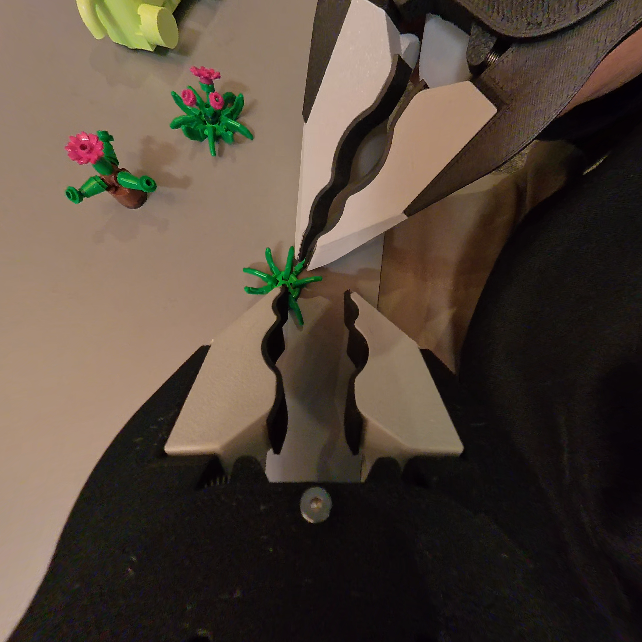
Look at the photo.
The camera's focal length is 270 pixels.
1. What's the z-distance of the surface at (614,377) from the camera, in centimetres? Reply in plain English.
The depth at the surface at (614,377) is 11.6 centimeters.
2. How much farther into the scene does the surface at (120,48) lie than the surface at (114,364), in centimetres? Reply in plain English.
Compared with the surface at (114,364), the surface at (120,48) is farther from the lens by 2.4 centimeters.
3. So how far away from us is the surface at (549,431) in this picture, in centimetres? Reply in plain English.
The distance from the camera to the surface at (549,431) is 12.6 centimeters.
4. Can you tell me which is farther away, the surface at (170,605) or the surface at (360,441)? Reply in plain English.
In this photo, of the surface at (170,605) and the surface at (360,441), the more distant one is the surface at (360,441).
5. From this vantage point, how far off is the surface at (546,580), in centimetres? Reply in plain English.
The distance between the lens and the surface at (546,580) is 4.4 centimeters.
6. how far away is the surface at (614,377) from the surface at (114,364)
Answer in centimetres. Reply in plain English.
The actual distance between the surface at (114,364) and the surface at (614,377) is close to 23.7 centimeters.
7. How much is the distance from the surface at (549,431) to the surface at (170,605), in centimetres? Reply in plain English.
A straight line from the surface at (549,431) to the surface at (170,605) would be 15.6 centimeters long.
